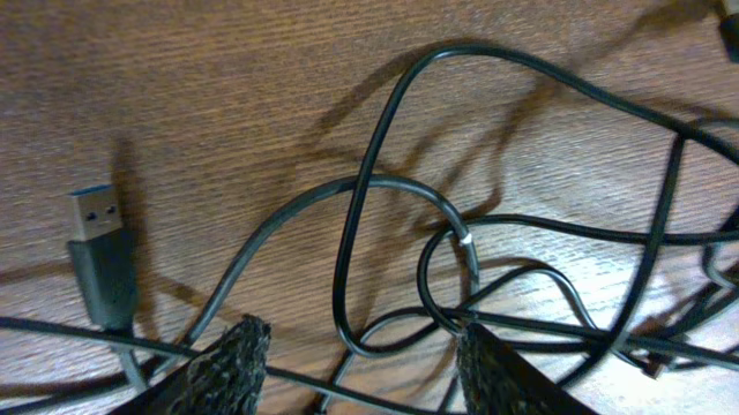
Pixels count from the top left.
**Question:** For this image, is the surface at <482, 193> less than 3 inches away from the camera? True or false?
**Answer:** false

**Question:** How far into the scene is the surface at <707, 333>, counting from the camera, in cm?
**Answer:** 17.2

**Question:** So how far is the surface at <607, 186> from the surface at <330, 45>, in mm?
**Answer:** 113

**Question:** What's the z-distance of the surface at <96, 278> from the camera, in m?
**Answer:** 0.101

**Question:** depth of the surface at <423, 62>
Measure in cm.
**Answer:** 11.3

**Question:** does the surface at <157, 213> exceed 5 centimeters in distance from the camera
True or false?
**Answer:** true

